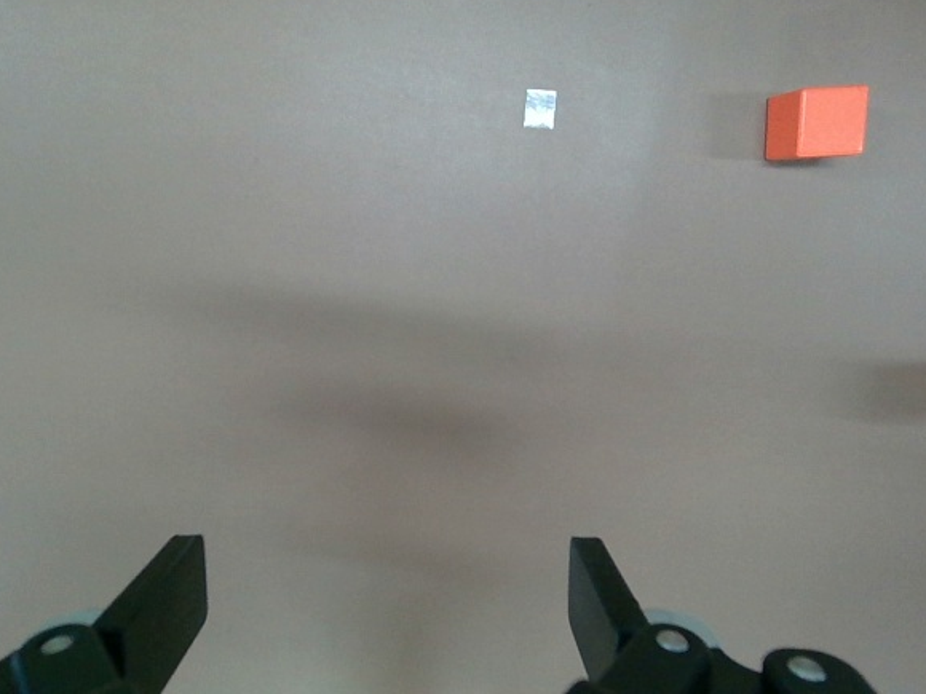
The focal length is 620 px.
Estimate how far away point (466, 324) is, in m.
0.535
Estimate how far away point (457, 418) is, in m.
0.552
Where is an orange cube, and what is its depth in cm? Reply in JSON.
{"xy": [811, 120], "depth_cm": 45.4}
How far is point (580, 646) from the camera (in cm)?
13.8
